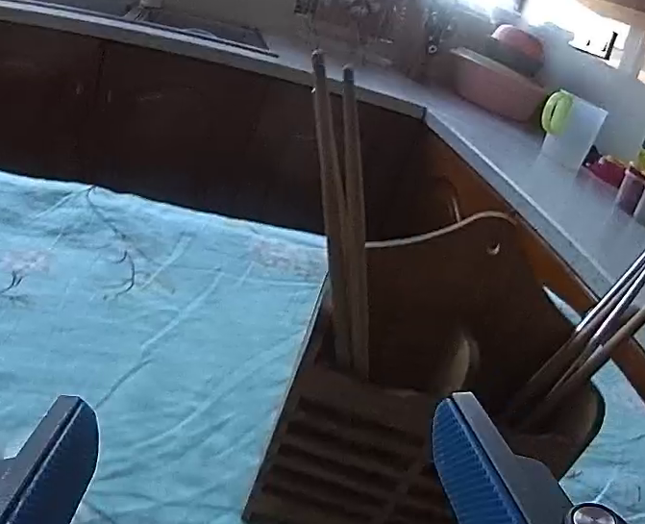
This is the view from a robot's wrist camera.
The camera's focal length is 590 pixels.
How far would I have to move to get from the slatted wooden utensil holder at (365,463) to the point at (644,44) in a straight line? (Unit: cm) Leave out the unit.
151.4
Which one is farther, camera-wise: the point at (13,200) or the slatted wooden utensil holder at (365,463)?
point at (13,200)
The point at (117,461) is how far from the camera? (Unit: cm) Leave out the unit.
29.9
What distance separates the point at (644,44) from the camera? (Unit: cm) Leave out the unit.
133.8
